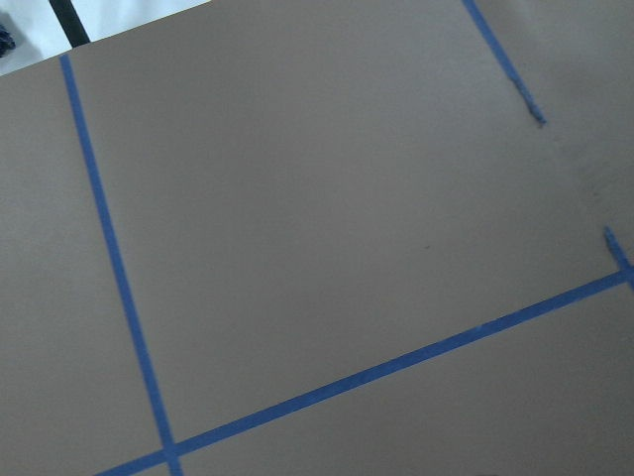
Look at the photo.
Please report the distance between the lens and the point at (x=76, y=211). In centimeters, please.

43.0 centimeters

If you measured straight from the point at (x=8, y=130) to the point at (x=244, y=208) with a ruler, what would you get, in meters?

0.261 meters

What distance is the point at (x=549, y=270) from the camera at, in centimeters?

38.0 centimeters

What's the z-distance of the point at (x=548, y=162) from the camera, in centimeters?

40.2 centimeters

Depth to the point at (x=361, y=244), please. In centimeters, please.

39.9 centimeters

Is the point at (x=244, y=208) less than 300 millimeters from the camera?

no

